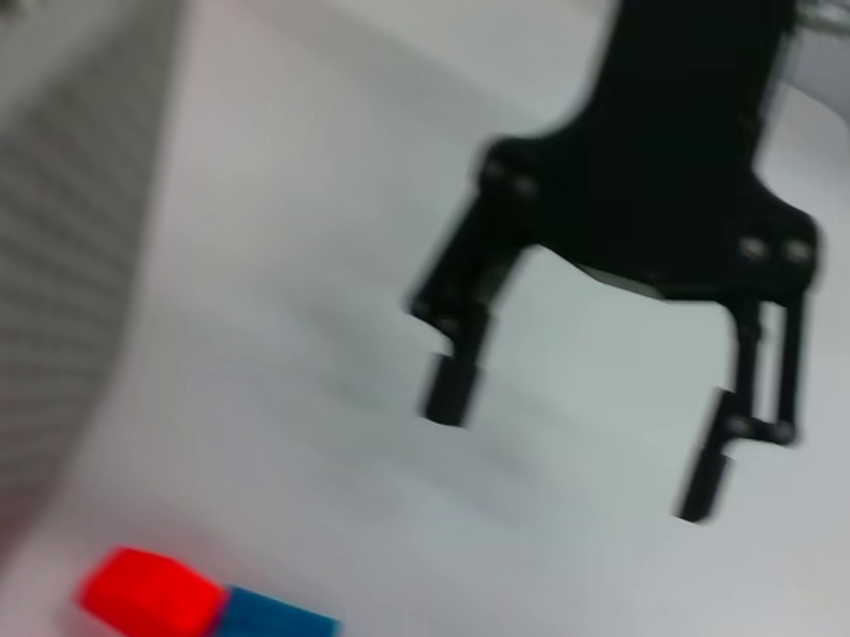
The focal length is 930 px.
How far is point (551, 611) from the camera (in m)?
0.30
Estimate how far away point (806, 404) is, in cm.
43.8
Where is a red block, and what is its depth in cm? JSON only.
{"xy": [144, 594], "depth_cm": 23.8}
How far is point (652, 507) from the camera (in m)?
0.35
